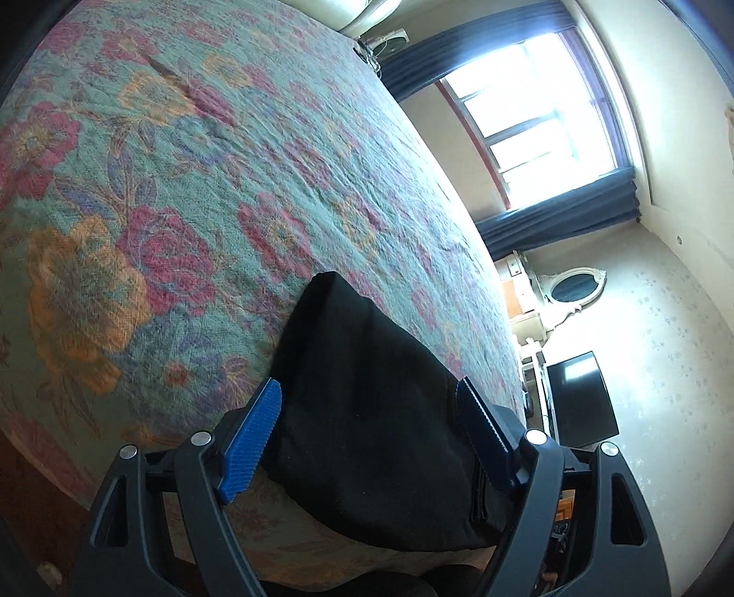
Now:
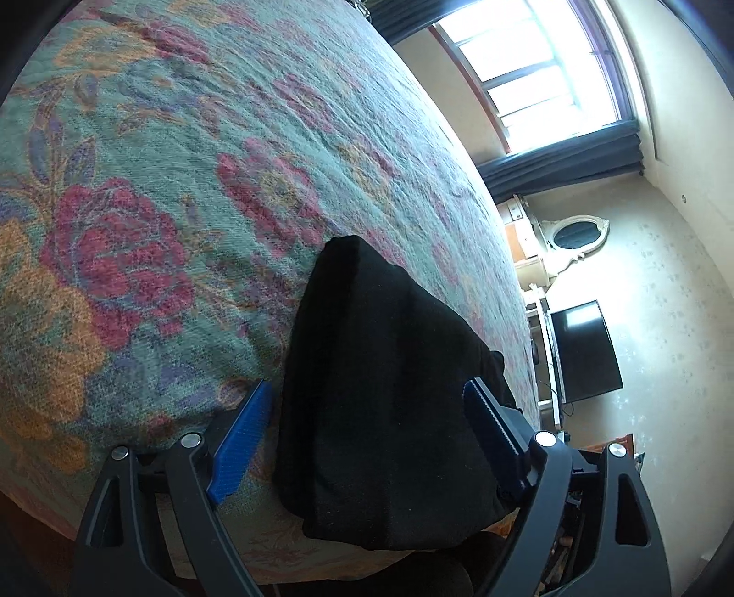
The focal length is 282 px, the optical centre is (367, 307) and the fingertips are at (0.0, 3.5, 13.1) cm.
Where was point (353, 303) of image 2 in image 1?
[323, 319]
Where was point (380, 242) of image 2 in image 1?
[360, 282]
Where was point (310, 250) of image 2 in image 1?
[300, 280]
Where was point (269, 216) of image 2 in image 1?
[272, 252]
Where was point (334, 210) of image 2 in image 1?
[323, 253]
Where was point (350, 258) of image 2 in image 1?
[325, 287]
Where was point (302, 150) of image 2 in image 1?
[301, 204]
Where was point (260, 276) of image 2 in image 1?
[262, 293]
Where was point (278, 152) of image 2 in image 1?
[283, 205]
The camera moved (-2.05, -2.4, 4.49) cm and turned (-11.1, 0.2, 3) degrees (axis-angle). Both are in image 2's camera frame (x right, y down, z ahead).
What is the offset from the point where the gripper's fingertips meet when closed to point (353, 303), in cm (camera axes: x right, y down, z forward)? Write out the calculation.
Match in image 1: (323, 319)
Lens distortion: small
Corrected for the turn = (323, 319) rotated by (11.1, -0.2, -3) degrees = (321, 266)
Disparity in y = 266 - 303 = -37 px
Pixels from centre = 266 - 307 = -41 px
Depth = (focal length · move down - pixels from centre · move ahead) / disparity = (282 · (-2.4) - (-41) · 4.49) / (-37) = (-676.8 - (-184.09)) / (-37) = -492.71 / (-37) = 13.3 cm
Right of the camera = (x - centre x) · depth / focal length = (353 - 367) · 13.3 / 282 = -0.7 cm
Down from the camera = (y - centre y) · depth / focal length = (303 - 307) · 13.3 / 282 = -0.2 cm
From the fingertips = (right, down, depth) - fingertips = (-0.7, -0.2, 13.3) - (0.0, 3.5, 13.1) = (-0.7, -3.7, 0.2) cm
Between the fingers? no
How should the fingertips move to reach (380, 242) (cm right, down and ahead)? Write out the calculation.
Match in image 1: (360, 282)
Lens distortion: small
Corrected for the turn = (360, 282) rotated by (11.1, -0.2, -3) degrees = (356, 226)
Disparity in x = 356 - 380 = -24 px
Pixels from centre = 356 - 367 = -11 px
Depth = (focal length · move right - pixels from centre · move ahead) / disparity = (282 · (-2.05) - (-11) · 4.49) / (-24) = (-578.1 - (-49.39)) / (-24) = -528.71 / (-24) = 22.0 cm
Right of the camera = (x - centre x) · depth / focal length = (380 - 367) · 22.0 / 282 = 1.0 cm
Down from the camera = (y - centre y) · depth / focal length = (242 - 307) · 22.0 / 282 = -5.1 cm
From the fingertips = (right, down, depth) - fingertips = (1.0, -5.1, 22.0) - (0.0, 3.5, 13.1) = (1.0, -8.6, 8.9) cm
Between the fingers? no
